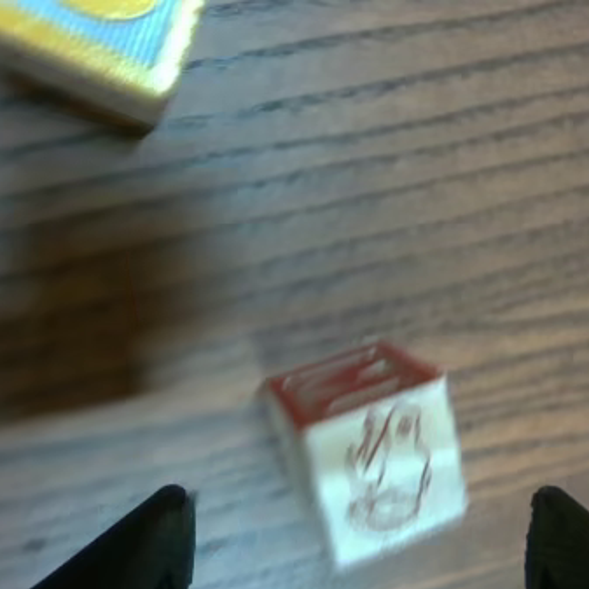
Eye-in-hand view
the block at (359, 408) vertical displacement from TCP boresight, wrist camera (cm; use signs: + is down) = -1
